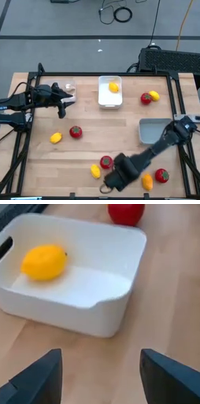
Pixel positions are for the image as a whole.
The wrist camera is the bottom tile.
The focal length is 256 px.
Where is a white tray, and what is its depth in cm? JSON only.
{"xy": [116, 255], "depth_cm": 37.5}
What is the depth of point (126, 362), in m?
0.306
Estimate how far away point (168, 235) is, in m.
0.467
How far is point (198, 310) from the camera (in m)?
0.351
